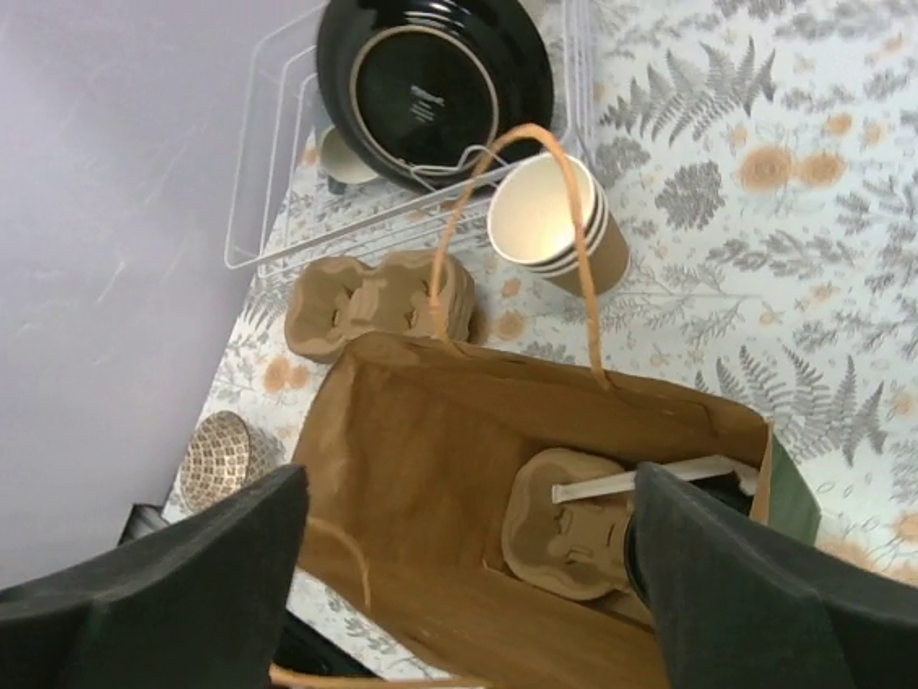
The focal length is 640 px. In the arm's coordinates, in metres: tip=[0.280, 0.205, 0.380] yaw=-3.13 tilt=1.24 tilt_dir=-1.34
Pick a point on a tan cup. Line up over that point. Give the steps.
Tan cup: pixel (530, 218)
Going straight down, the gripper lands at: (755, 561)
Offset right in the picture ≈ -0.110 m
Offset up in the picture ≈ 0.247 m
Picture right, in the arm's axes = (cos(yaw), sin(yaw)) = (cos(-3.13), sin(-3.13)) = (-1.000, -0.012)
Picture up, in the arm's axes = (-sin(yaw), cos(yaw)) = (0.012, -1.000)
Move = offset right × picture right + offset up × picture up = -0.110 × (-1.000, -0.012) + 0.247 × (0.012, -1.000) = (0.113, -0.246) m
Target = tip + move = (0.280, 0.205) + (0.113, -0.246) = (0.393, -0.041) m
Distance to move = √(0.113² + (-0.246)²) = 0.271 m
Lined up before the move (within 0.02 m)? 0.271 ≥ 0.02, so no
